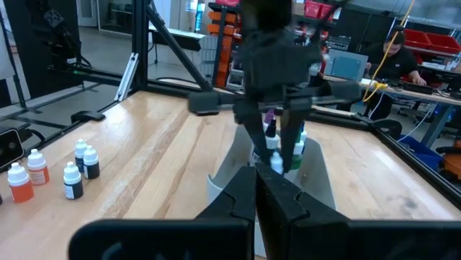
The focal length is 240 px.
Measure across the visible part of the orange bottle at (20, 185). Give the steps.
True size ≈ 4.9 cm
Edges: (15, 162), (25, 201)
Size in the image = √((25 − 15)² + (201 − 162)²) = 40 px
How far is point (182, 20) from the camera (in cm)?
416.5
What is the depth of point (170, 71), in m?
3.533
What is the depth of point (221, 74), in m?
2.501
